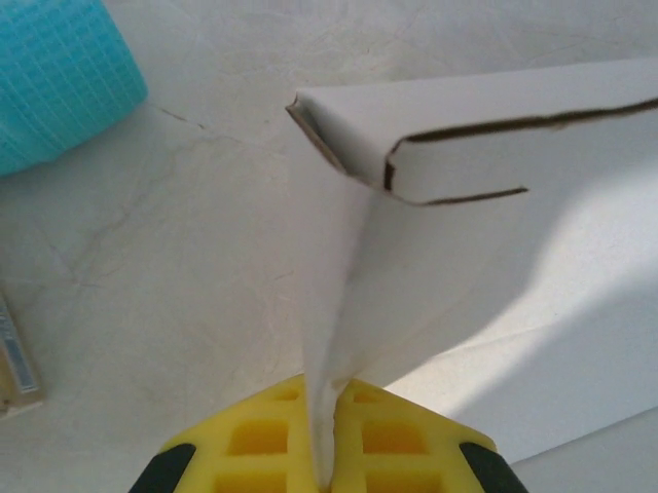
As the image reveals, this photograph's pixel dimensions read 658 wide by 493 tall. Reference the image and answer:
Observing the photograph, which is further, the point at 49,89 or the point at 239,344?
the point at 239,344

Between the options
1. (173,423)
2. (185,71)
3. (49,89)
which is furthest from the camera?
(185,71)

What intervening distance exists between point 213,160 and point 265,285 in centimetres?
5.1

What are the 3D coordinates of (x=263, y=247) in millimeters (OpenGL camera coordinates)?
(-22, 0, -148)

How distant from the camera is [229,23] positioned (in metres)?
0.164

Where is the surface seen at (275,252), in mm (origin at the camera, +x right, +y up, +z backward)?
(-18, -2, -148)

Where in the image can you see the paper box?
[483, 103]

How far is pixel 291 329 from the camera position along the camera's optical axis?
144 mm

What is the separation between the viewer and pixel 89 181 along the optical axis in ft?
0.459

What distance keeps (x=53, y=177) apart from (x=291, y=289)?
0.298ft

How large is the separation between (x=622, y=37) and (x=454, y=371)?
210mm

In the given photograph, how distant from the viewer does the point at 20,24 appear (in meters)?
0.103

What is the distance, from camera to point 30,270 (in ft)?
0.427

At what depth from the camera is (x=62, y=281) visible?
0.432 ft

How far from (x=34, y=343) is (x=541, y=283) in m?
0.155

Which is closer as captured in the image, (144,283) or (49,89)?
(49,89)

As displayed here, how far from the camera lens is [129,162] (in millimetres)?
144

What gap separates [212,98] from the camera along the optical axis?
15.6 cm
